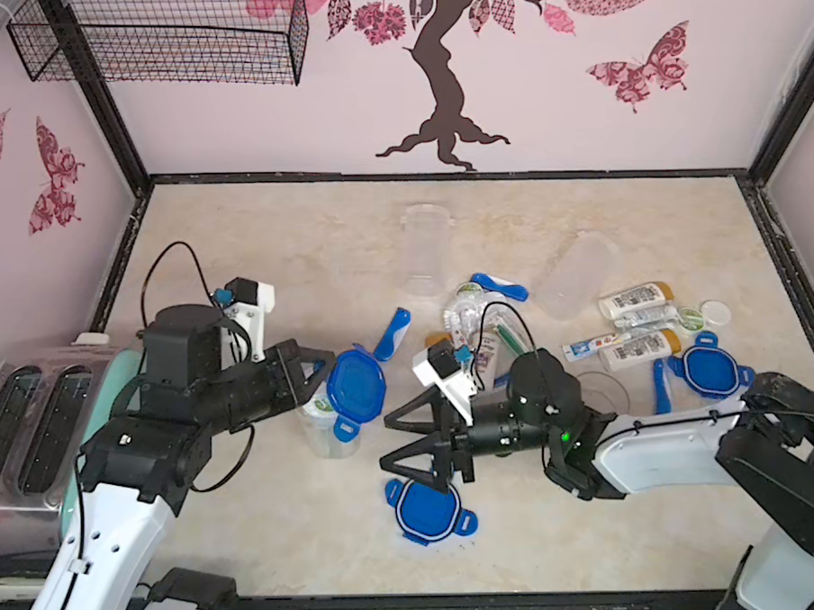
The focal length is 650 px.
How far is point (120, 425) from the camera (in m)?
0.53
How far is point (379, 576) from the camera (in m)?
0.80
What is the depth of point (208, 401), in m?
0.60
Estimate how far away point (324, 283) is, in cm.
109.7
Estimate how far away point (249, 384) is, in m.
0.64
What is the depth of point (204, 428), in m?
0.56
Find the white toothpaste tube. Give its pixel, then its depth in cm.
(572, 351), 99.6 cm
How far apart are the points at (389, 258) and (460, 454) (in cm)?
48.2
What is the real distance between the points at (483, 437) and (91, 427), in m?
0.44
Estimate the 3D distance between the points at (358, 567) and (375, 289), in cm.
42.7
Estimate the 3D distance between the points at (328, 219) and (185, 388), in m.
0.65
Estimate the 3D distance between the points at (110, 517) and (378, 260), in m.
0.68
